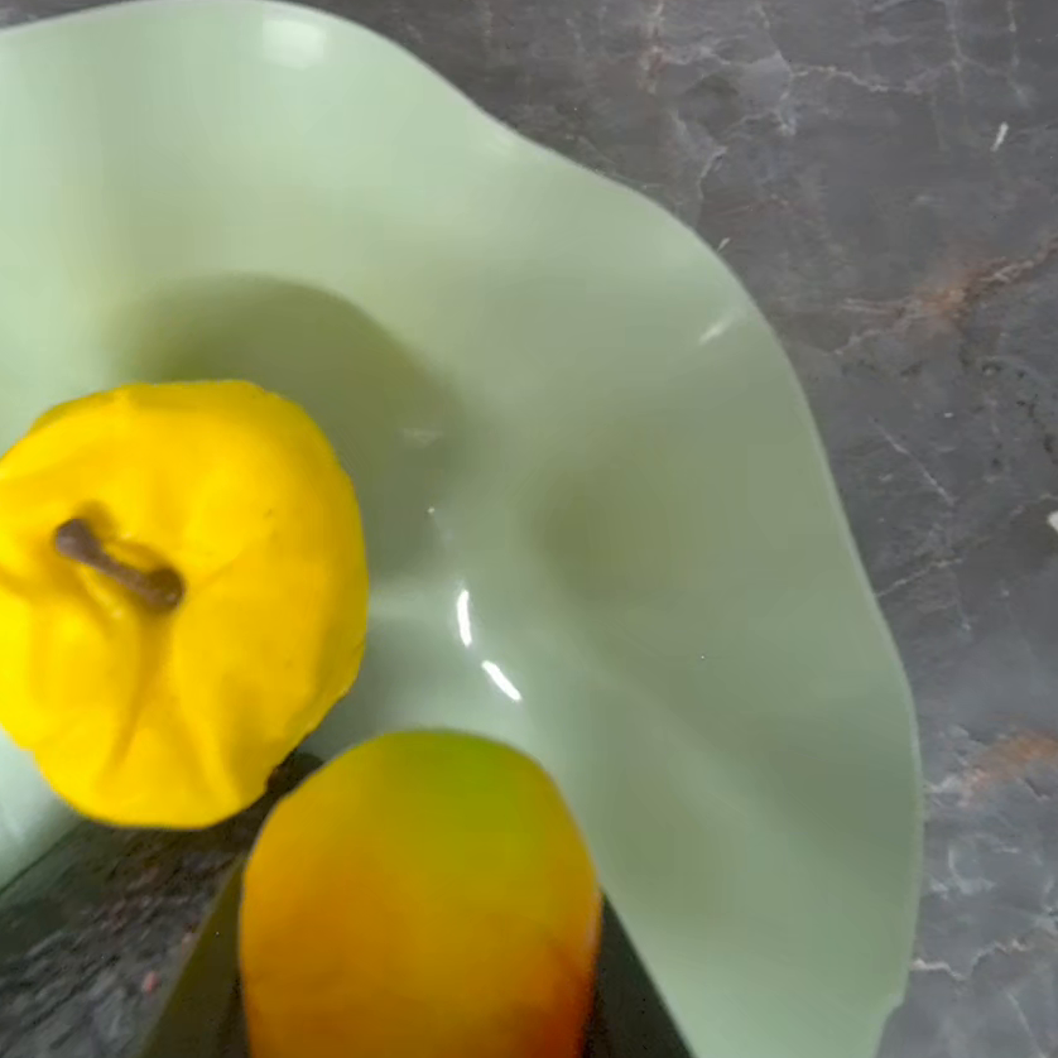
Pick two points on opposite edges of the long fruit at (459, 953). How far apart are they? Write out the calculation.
True span ≈ 3.1 cm
Edge pixels: (237, 953), (597, 953)
Span in pixels = 597 - 237 = 360 px
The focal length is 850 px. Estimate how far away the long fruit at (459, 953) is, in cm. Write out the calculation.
Distance = focal length · true span / span in pixels = 850 · 3.1 / 360 = 7.3 cm
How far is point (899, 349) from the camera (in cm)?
19.4
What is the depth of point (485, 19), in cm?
18.7
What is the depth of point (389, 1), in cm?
18.6
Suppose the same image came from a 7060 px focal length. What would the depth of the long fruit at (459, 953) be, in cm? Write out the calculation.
Distance = focal length · true span / span in pixels = 7060 · 3.1 / 360 = 60.8 cm
